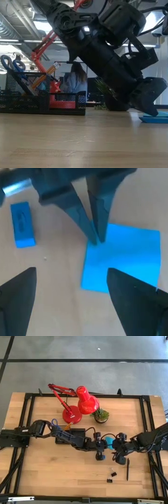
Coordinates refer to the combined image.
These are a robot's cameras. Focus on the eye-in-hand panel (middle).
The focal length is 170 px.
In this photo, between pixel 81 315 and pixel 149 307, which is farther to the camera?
pixel 81 315

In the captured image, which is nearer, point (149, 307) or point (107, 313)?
point (149, 307)

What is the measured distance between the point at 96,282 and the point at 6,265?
0.315ft

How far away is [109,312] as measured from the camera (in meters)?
0.176

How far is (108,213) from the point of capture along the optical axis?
0.158 m

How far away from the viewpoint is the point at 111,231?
7.26 inches

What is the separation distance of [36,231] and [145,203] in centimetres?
12.8

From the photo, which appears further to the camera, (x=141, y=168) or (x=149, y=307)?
(x=141, y=168)

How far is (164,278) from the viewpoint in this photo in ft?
0.623

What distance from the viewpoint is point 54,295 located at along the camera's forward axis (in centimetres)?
17.0

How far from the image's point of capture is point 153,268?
0.180 meters

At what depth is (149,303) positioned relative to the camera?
0.069 m

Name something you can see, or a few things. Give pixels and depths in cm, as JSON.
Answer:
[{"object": "small blue eraser", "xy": [22, 223], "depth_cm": 16.9}]

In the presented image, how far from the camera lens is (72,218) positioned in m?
0.147

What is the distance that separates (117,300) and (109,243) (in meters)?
0.094

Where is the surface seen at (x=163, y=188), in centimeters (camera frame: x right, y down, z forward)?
(9.2, -7.4, 20.7)

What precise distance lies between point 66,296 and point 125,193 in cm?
13.5

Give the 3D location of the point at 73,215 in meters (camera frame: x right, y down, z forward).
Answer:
(-0.010, -0.032, 0.145)
